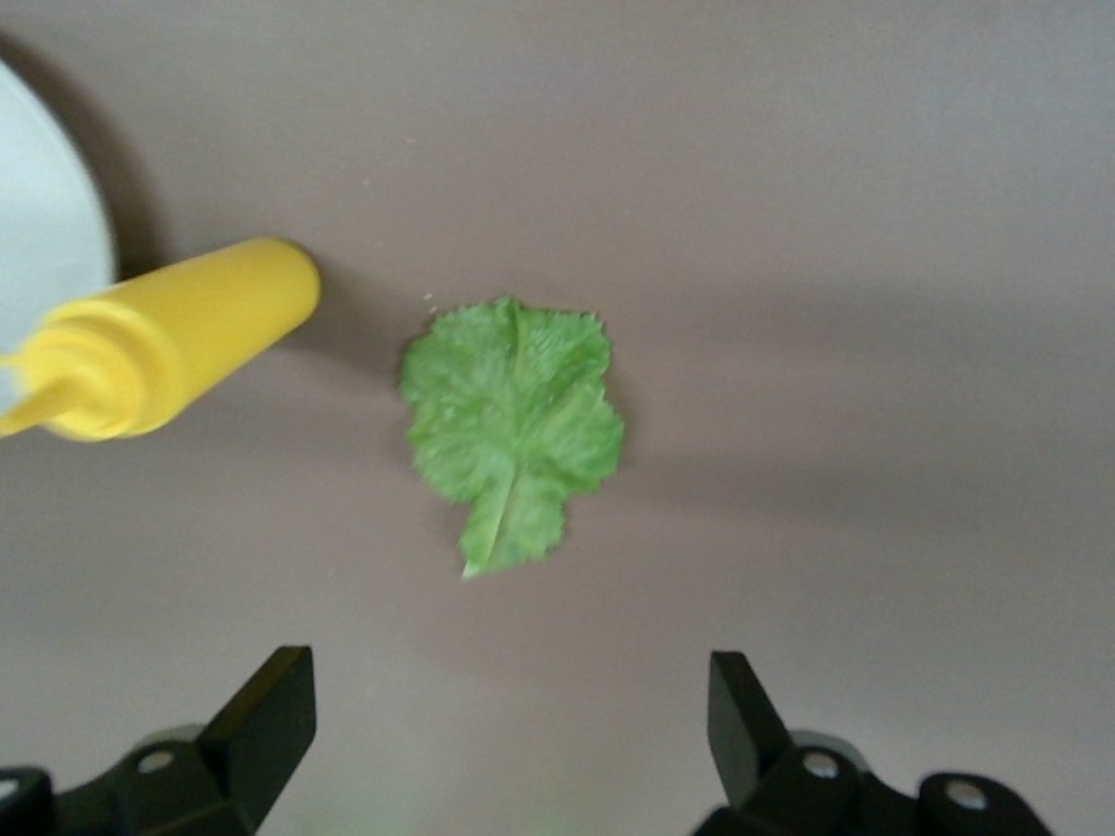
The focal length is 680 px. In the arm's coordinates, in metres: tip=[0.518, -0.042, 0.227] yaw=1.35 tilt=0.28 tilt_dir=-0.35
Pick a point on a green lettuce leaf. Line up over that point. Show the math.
Green lettuce leaf: at (511, 424)
Spot straight below the gripper: (549, 391)
Error right in the picture ~ -0.020 m
Error up in the picture ~ -0.018 m
Picture right, in the arm's axes = (cos(yaw), sin(yaw)) = (cos(1.35), sin(1.35)) = (0.219, 0.976)
Picture up, in the arm's axes = (-sin(yaw), cos(yaw)) = (-0.976, 0.219)
Move = error right * picture right + error up * picture up = -0.020 * (0.219, 0.976) + (-0.018) * (-0.976, 0.219) = (0.013, -0.023) m
New position = tip + move = (0.518, -0.042) + (0.013, -0.023) = (0.531, -0.065) m
Length of the move = sqrt(0.013**2 + (-0.023)**2) = 0.026 m
Lined up before the move (within 0.02 m)? 0.026 >= 0.02, so no
